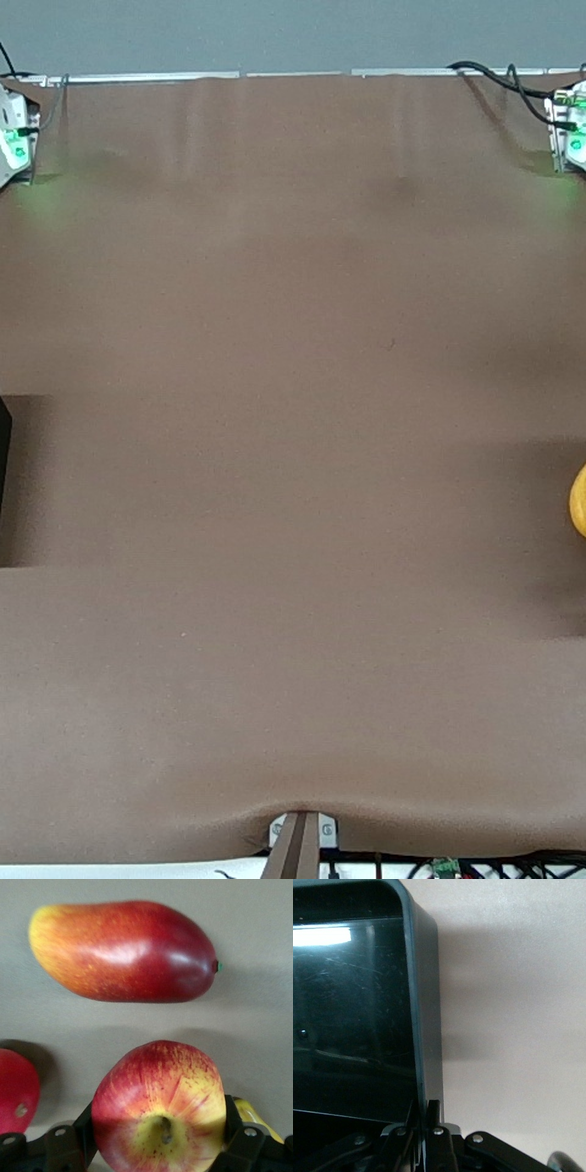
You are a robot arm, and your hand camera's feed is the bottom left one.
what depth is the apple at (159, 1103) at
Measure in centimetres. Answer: 11.3 cm
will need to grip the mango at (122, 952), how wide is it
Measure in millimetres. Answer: 59 mm
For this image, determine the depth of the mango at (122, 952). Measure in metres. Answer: 0.140 m
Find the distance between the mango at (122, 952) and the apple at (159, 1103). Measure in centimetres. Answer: 8.3 cm
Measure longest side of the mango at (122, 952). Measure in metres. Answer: 0.113 m
